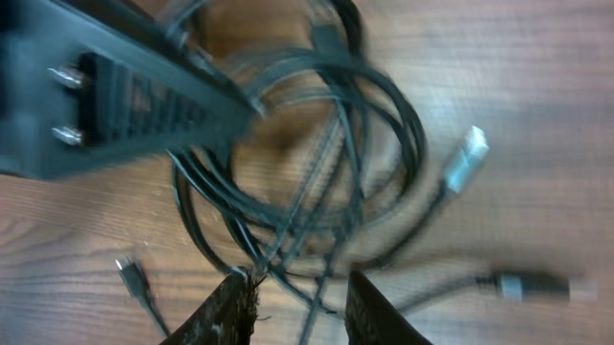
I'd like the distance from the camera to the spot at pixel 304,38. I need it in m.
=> 0.195 meters
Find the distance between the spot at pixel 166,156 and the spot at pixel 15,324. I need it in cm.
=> 24.7 centimeters
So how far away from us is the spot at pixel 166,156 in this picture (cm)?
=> 23.5 centimeters
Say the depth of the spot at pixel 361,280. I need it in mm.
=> 83 millimeters
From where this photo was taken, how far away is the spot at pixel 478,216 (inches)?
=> 6.4 inches
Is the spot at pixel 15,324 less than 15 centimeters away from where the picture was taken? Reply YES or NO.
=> NO
